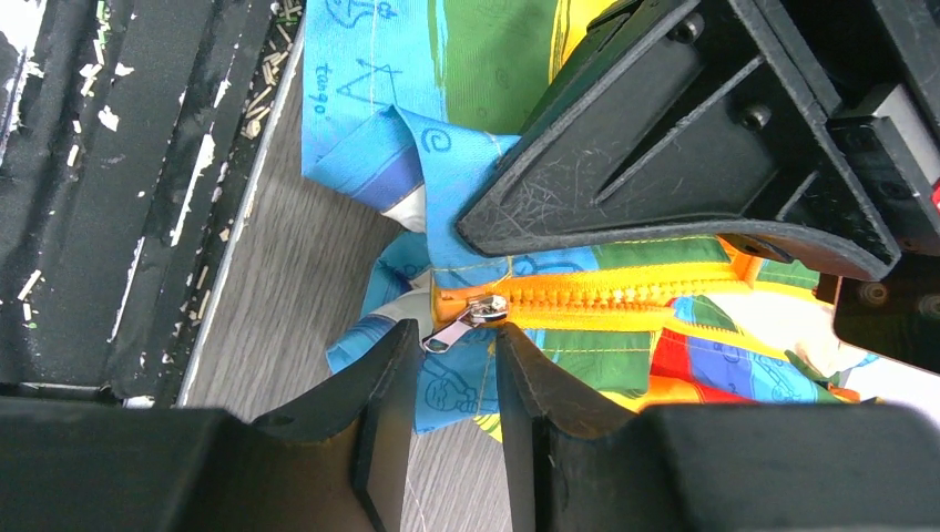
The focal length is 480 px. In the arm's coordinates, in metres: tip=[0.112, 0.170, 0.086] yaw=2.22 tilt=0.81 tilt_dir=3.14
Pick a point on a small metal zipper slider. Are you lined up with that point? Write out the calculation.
Small metal zipper slider: pixel (488, 309)
Spot straight below the gripper: (454, 329)
Error right in the image ≈ 0.005 m
Error up in the image ≈ 0.009 m
Image right, in the arm's axes = (cos(yaw), sin(yaw)) = (cos(2.22), sin(2.22)) = (-0.605, 0.797)
Image up, in the arm's axes = (-sin(yaw), cos(yaw)) = (-0.797, -0.605)
Move = error right × image right + error up × image up = 0.005 × (-0.605, 0.797) + 0.009 × (-0.797, -0.605) = (-0.010, -0.001) m
Goal = tip + move = (0.112, 0.170) + (-0.010, -0.001) = (0.102, 0.169) m
Distance to move = √((-0.010)² + (-0.001)²) = 0.010 m
Lined up (within 0.02 m)? 0.010 < 0.02, so yes
